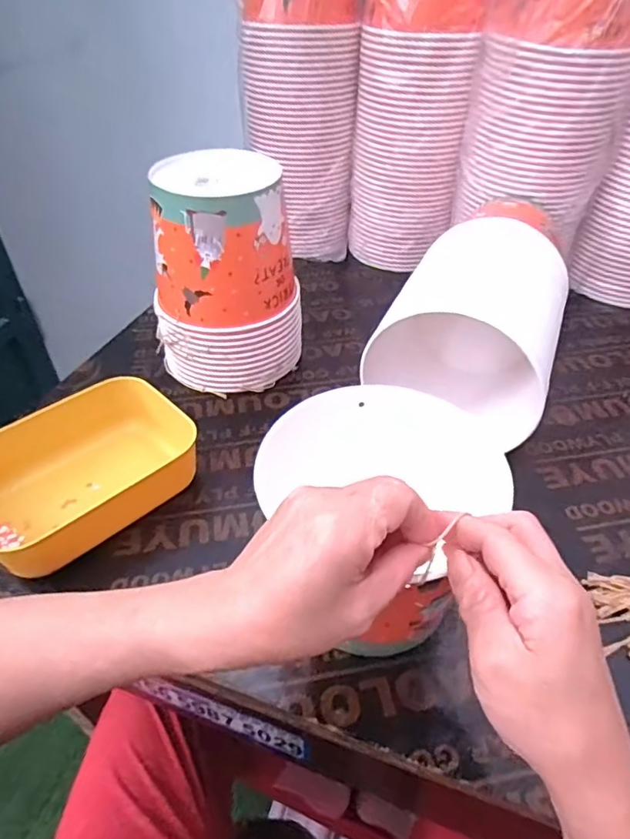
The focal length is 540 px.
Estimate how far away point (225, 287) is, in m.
0.520
